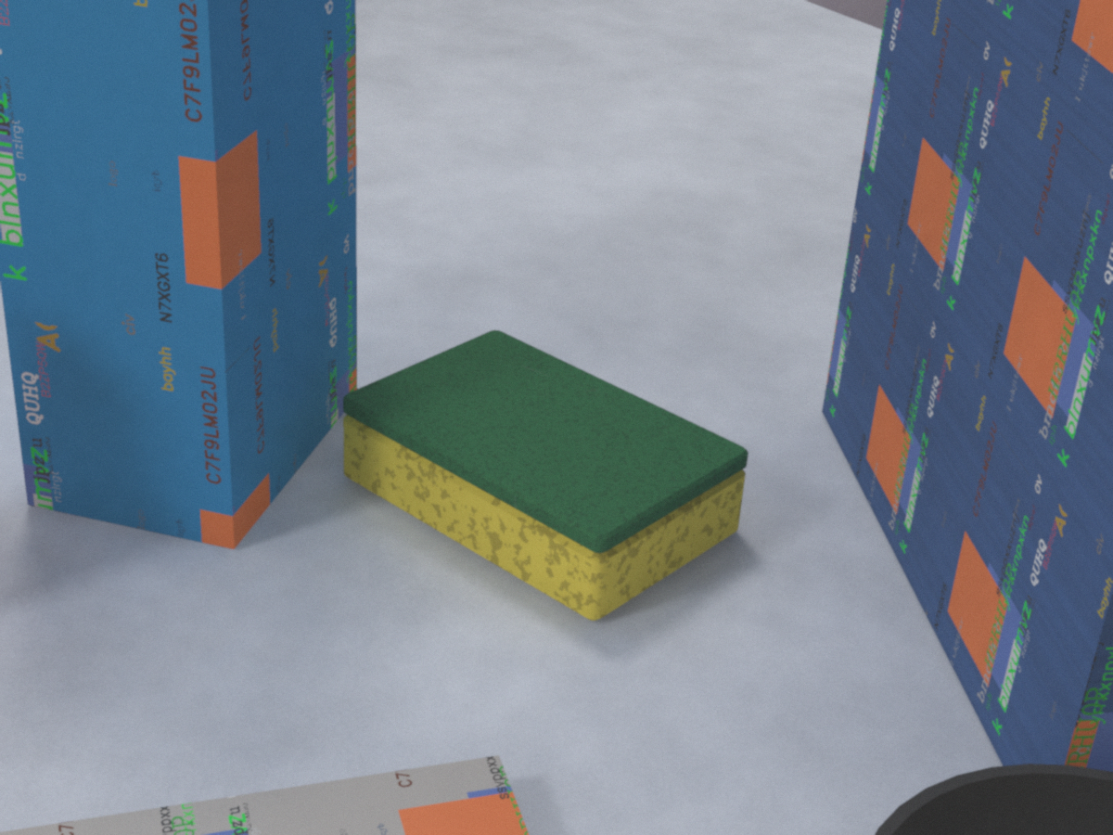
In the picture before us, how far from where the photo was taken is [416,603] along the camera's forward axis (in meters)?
0.45

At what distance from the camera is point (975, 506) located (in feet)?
1.39

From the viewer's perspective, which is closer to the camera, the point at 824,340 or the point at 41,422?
the point at 41,422

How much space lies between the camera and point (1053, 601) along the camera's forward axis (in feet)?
1.24

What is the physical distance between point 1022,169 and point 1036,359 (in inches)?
1.79

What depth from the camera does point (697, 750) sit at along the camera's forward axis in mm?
406

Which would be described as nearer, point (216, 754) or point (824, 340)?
point (216, 754)

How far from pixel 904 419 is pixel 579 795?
15.4 cm

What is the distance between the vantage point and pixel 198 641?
1.417ft

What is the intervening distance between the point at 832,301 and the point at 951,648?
0.22 m

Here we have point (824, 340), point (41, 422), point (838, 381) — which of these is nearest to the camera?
point (41, 422)

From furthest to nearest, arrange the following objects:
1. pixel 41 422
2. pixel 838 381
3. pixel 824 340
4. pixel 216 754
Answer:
pixel 824 340 > pixel 838 381 > pixel 41 422 > pixel 216 754

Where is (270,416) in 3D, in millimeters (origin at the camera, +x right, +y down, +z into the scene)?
(-82, 0, 475)

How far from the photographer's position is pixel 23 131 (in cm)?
42.0

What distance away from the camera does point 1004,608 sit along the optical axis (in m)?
0.41

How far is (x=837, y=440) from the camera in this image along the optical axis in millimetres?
538

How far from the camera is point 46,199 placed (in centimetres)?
42.8

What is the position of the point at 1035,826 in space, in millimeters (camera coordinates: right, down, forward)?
(104, 88, 359)

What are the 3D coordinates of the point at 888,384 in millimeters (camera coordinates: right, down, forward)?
(98, -10, 488)

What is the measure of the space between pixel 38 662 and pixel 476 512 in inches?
4.82

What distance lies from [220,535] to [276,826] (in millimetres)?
123

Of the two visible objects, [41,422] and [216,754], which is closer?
[216,754]
